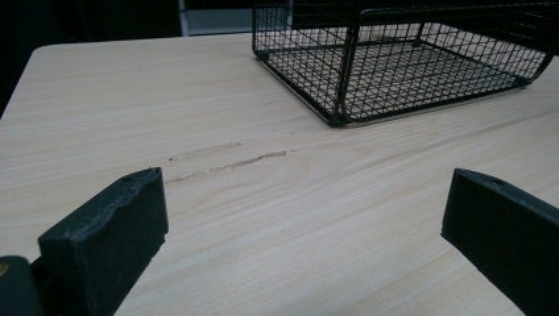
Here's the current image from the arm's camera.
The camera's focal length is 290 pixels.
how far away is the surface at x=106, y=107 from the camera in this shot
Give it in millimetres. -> 275 mm
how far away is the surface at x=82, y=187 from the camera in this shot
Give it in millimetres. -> 188 mm
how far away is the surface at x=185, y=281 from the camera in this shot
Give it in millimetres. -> 141 mm
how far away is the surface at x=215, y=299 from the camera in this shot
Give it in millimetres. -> 135 mm
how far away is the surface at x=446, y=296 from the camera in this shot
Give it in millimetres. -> 142 mm
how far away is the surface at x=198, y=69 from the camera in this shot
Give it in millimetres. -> 363 mm
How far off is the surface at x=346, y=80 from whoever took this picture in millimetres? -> 230 mm
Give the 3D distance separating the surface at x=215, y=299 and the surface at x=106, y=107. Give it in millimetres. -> 228 mm
